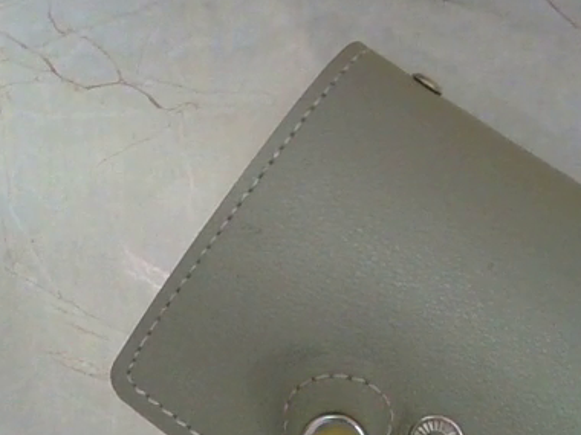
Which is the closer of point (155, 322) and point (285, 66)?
point (155, 322)

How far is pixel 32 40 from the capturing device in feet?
0.49

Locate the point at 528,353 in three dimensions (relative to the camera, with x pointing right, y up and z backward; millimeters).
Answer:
(38, -22, -93)

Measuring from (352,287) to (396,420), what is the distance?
0.02m

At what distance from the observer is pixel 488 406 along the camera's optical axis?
0.09 m

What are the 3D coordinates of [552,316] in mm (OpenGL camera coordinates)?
(42, -16, -93)

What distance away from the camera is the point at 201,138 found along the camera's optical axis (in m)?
0.14

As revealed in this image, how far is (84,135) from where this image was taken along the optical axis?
147mm

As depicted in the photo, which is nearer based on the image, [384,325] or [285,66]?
[384,325]

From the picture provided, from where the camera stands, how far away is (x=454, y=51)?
0.394 ft

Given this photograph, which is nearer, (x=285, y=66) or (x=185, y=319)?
(x=185, y=319)

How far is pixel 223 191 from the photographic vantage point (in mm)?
137

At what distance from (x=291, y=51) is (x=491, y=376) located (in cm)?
7.8

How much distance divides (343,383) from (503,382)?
26 mm

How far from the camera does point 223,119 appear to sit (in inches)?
5.36

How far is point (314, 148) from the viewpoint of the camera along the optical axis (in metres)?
0.10

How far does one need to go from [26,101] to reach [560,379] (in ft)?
0.44

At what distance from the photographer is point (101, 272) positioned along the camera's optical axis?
0.489ft

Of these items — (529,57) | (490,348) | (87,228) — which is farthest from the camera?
(87,228)

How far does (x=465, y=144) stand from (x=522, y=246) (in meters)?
0.02

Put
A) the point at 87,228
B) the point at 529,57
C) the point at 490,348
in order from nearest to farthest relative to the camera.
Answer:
the point at 490,348
the point at 529,57
the point at 87,228

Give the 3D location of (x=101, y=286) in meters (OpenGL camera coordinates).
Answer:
(-0.046, -0.017, -0.149)

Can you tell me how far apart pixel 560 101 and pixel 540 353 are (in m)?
0.05
